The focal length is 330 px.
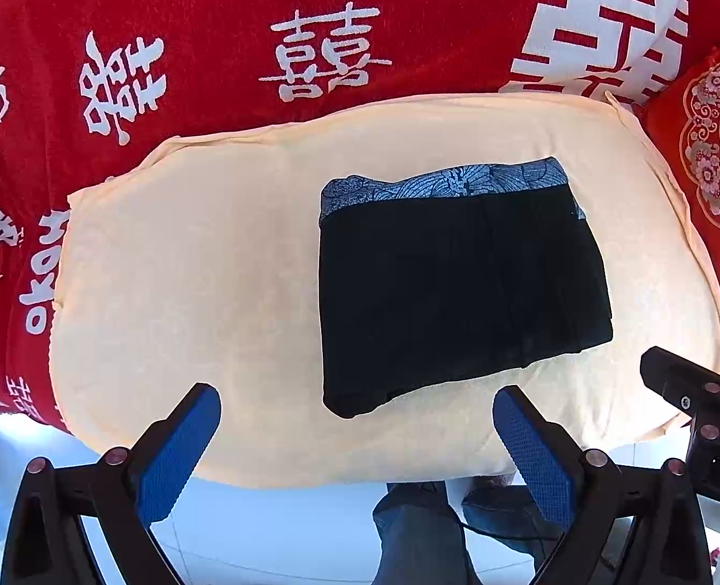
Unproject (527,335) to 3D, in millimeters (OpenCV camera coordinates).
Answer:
(142, 37, 253)

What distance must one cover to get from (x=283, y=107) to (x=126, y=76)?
26.3 cm

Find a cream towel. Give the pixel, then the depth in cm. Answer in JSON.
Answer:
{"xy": [203, 274], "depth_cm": 38.7}

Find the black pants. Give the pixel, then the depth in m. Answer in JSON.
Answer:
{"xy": [459, 295], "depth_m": 0.268}

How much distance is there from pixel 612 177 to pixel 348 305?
15.71 inches

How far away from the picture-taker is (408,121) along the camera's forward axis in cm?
40.0

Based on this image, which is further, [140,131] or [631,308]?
[140,131]

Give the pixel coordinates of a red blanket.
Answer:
(246, 7)

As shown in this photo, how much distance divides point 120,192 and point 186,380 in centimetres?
36.0

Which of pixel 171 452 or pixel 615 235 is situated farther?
pixel 615 235

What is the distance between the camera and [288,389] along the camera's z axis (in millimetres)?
336

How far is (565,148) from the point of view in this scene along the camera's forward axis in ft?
1.16

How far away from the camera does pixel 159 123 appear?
0.41 meters

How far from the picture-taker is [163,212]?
418 millimetres

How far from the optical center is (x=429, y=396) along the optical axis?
0.31 metres

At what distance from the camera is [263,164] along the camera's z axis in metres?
0.42

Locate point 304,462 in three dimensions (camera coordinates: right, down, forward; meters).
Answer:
(-0.060, 0.186, 0.323)

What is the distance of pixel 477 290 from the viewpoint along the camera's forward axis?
268 mm

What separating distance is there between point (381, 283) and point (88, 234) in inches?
21.09

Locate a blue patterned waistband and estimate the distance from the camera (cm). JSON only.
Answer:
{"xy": [449, 181], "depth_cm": 28.7}
